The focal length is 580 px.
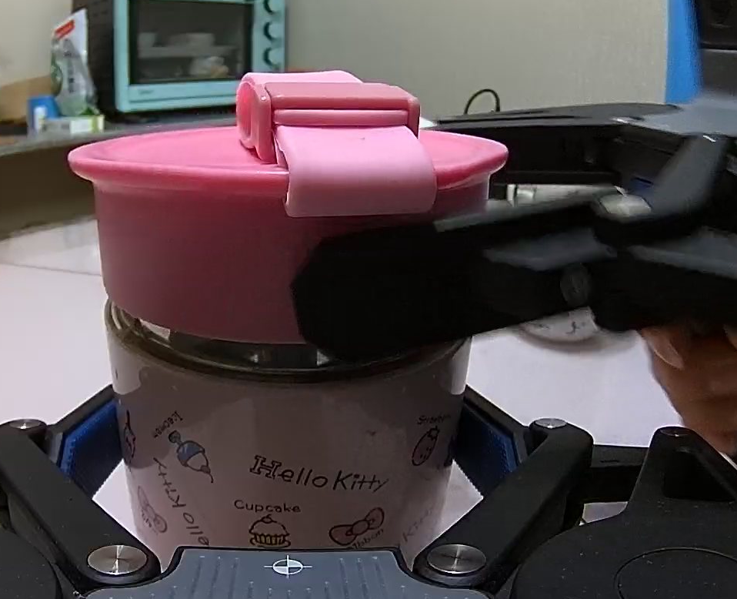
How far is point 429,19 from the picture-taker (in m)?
1.023

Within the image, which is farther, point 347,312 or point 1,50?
point 1,50

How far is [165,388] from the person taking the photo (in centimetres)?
8.9

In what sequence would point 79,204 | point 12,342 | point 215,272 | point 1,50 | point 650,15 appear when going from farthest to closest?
point 79,204 > point 1,50 > point 650,15 > point 12,342 > point 215,272

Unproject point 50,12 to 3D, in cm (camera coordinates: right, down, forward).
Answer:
(-68.8, -63.0, 101.9)

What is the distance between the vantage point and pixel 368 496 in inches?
3.88

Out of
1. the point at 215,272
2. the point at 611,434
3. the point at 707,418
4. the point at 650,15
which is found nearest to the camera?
the point at 215,272

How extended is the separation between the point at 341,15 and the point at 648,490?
123.6 cm

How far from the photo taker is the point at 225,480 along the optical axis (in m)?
0.092

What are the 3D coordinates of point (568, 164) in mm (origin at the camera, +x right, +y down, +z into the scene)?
(61, -39, 163)

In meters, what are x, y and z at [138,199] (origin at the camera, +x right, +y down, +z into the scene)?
(-0.034, -0.015, 0.080)

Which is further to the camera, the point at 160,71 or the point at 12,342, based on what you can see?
the point at 160,71

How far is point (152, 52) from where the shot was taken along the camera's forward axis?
40.39 inches

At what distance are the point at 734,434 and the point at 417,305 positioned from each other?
14.4 centimetres

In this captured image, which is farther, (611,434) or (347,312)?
(611,434)

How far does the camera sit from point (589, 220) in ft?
0.279

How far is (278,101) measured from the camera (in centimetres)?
8.7

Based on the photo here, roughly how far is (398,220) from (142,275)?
0.040 m

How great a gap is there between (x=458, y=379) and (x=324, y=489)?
32 mm

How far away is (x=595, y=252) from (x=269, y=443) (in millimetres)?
58

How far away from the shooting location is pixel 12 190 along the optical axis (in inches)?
40.78

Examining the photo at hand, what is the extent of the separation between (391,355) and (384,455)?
1.8 centimetres

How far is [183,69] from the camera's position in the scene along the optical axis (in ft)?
3.608
